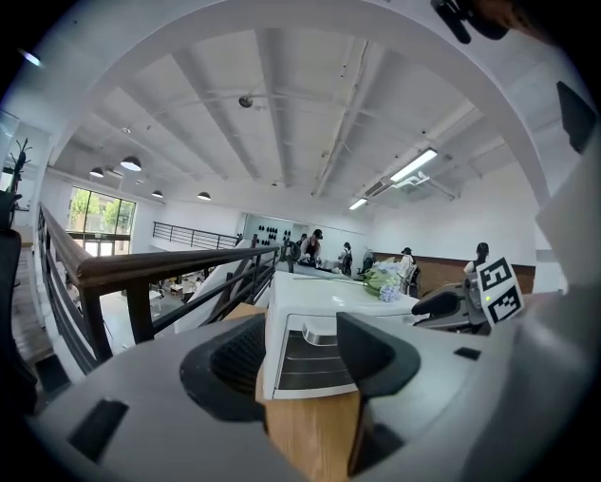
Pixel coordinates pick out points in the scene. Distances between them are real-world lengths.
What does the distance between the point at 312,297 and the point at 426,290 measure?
13.541 feet

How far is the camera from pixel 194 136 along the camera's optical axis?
315.2 cm

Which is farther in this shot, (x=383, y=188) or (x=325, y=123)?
(x=383, y=188)

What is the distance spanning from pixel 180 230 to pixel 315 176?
6542 mm

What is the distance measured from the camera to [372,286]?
34.1cm

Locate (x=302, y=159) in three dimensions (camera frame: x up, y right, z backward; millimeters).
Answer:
(2471, 60, -3983)

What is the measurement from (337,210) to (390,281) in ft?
19.30

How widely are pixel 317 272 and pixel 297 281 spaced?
80.65 inches

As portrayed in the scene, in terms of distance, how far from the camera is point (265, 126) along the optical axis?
288.0 cm

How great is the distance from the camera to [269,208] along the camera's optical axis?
229.98 inches

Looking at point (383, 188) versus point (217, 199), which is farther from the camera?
point (217, 199)

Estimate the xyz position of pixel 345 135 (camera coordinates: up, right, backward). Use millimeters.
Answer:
(2119, 896, -2432)

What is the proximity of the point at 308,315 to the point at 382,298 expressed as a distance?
19.6cm

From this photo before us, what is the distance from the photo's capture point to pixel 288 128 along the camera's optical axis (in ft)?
9.21

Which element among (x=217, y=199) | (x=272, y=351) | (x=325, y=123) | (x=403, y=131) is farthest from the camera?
(x=217, y=199)

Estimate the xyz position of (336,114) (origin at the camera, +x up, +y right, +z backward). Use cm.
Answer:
(238.5, 68.2, -214.5)

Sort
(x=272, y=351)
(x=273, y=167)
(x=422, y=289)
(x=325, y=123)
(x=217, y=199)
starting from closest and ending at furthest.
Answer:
(x=272, y=351) → (x=325, y=123) → (x=422, y=289) → (x=273, y=167) → (x=217, y=199)

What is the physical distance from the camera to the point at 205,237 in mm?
5813

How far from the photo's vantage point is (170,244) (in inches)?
218.67

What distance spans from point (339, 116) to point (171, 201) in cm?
774.6

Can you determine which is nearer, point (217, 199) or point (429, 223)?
point (429, 223)

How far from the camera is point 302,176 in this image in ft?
16.59

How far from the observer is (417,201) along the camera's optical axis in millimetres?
3561
